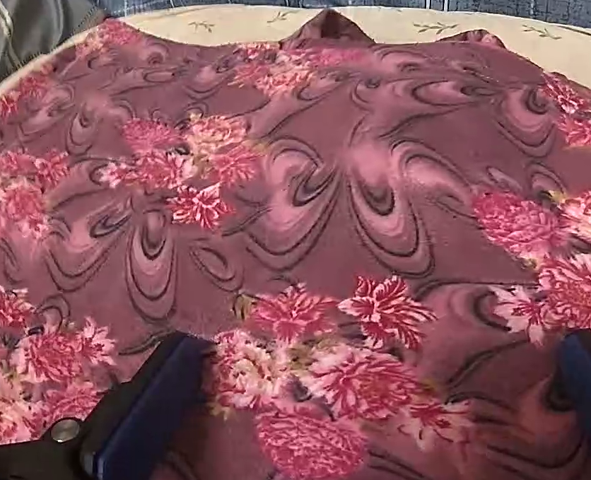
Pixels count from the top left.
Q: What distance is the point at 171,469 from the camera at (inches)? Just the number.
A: 3.5
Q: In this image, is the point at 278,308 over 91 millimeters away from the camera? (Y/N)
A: Y
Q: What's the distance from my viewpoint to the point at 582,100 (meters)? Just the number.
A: 0.144
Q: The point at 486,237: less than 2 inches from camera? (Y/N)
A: N
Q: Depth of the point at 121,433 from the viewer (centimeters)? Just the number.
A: 7.4
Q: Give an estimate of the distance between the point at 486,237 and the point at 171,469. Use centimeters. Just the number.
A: 10.2
